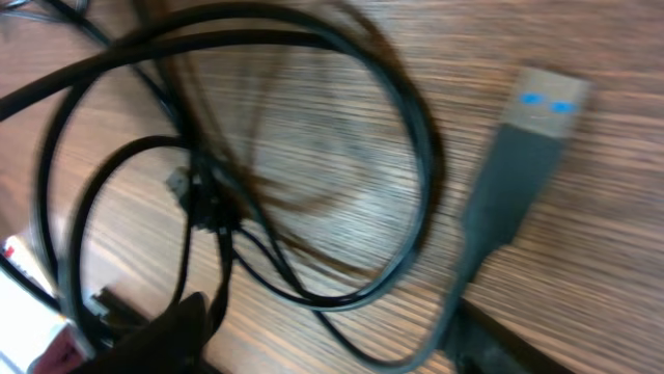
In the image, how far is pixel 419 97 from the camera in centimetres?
9.1

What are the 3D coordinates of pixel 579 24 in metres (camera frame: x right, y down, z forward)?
(0.050, -0.032, 0.066)

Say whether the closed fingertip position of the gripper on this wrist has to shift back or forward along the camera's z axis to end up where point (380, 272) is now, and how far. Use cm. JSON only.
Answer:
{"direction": "forward", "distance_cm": 3.8}

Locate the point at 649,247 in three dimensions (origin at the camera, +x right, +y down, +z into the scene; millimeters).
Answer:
(76, 15, 79)

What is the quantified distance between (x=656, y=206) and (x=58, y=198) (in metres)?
0.451

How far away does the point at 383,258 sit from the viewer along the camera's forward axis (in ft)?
0.421

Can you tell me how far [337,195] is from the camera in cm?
12.6

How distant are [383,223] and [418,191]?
0.021m

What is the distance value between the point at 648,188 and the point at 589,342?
53 mm

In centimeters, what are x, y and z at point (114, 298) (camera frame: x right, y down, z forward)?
(-27.8, 14.7, 43.3)

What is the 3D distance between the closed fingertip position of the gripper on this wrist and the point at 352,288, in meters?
0.056

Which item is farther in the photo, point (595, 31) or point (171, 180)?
point (171, 180)

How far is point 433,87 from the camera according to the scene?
0.289 feet

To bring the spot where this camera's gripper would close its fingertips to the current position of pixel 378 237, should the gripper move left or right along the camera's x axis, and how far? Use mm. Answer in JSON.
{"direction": "right", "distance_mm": 18}

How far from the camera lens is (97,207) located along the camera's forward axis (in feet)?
0.958

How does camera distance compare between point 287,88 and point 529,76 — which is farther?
point 287,88

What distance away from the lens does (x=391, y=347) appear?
15.4cm

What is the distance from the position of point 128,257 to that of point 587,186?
349mm

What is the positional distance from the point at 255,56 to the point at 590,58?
0.306ft

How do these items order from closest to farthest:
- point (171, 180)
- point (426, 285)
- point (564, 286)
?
point (564, 286) < point (426, 285) < point (171, 180)

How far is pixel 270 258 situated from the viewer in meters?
0.171

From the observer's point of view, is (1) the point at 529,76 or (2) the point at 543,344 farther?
(2) the point at 543,344

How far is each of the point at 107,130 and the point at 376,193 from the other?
18.1 cm

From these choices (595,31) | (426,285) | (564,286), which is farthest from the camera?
(426,285)

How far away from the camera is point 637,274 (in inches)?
3.27

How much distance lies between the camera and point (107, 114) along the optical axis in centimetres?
19.6

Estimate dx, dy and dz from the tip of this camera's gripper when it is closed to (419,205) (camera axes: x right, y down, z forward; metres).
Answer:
(0.029, -0.029, 0.011)
